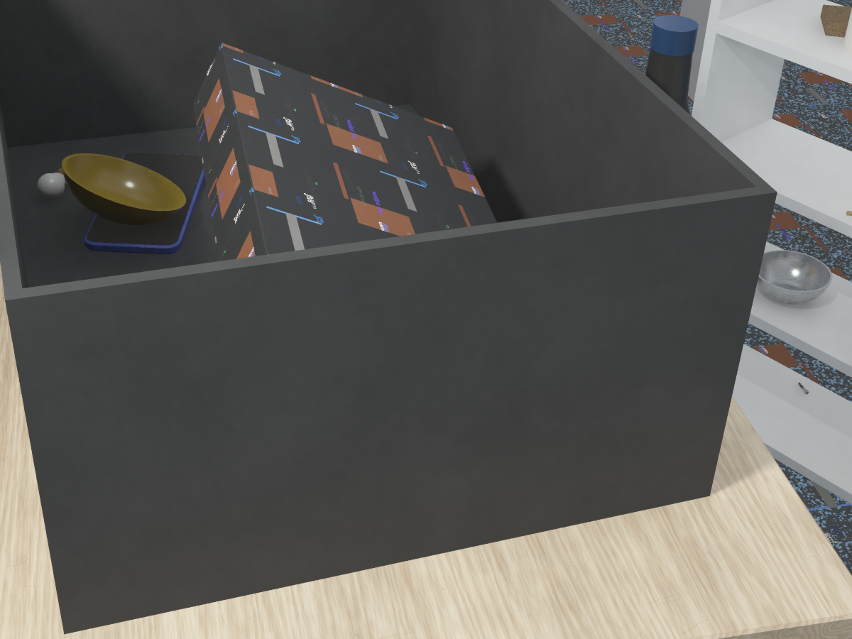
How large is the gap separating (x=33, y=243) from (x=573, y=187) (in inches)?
17.10

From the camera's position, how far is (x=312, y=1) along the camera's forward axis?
1175 millimetres

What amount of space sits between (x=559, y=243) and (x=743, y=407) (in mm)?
1622

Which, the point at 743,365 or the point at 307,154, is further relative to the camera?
the point at 743,365

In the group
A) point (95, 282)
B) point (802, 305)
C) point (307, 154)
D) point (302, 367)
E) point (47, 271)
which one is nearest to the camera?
point (95, 282)

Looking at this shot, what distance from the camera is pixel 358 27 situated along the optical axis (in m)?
1.204

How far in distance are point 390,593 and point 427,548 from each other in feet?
0.123

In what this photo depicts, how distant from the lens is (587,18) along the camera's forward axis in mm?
3709

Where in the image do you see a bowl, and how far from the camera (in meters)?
(121,189), 1.066 meters

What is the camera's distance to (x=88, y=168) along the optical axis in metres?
1.052

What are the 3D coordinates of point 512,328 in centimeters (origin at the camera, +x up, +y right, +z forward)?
(-0.5, 4.6, 68.2)

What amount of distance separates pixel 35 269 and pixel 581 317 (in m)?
0.492

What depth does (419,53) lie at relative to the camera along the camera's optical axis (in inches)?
47.81

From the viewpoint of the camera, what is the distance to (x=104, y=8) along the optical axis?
3.665ft

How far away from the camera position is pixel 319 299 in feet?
2.070

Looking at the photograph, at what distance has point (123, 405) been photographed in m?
0.629

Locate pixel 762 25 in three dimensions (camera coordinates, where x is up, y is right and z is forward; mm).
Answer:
(432, 495, 1878)

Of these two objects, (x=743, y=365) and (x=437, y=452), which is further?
(x=743, y=365)
